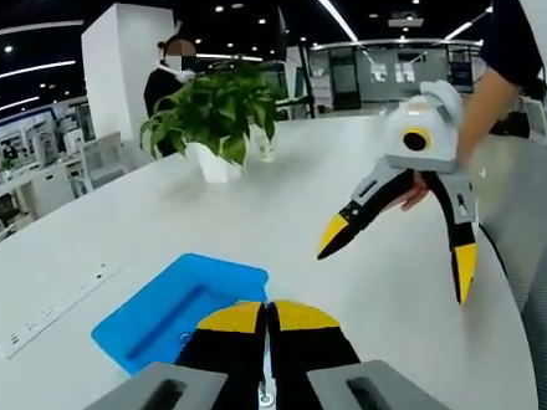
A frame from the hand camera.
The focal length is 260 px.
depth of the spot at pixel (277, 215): 1.6 feet.
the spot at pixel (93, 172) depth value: 6.8 feet.
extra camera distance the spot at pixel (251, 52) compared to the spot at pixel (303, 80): 10.0 feet.
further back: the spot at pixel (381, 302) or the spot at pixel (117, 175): The spot at pixel (117, 175).
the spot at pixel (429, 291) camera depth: 0.8 feet.
